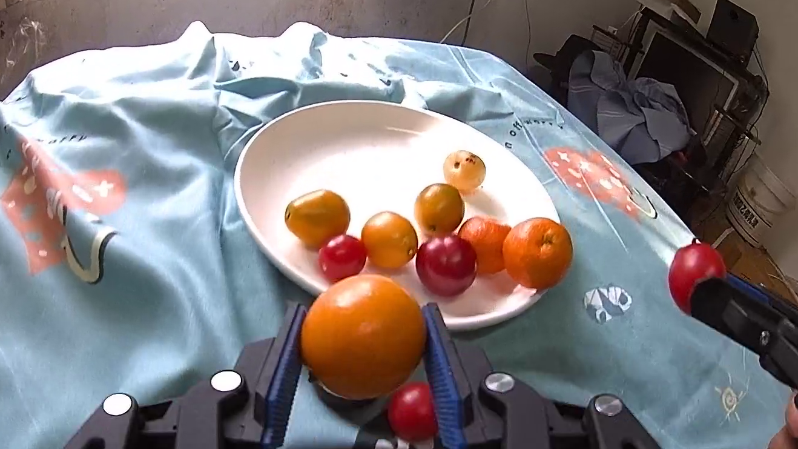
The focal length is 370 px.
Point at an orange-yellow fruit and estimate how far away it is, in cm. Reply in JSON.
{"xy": [362, 334], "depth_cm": 9.8}
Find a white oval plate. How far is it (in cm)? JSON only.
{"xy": [376, 153], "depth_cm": 34.5}
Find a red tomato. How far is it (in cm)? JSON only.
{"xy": [410, 405], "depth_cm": 16.2}
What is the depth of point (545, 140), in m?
0.424
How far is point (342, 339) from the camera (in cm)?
9.8
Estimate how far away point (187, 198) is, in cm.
24.9
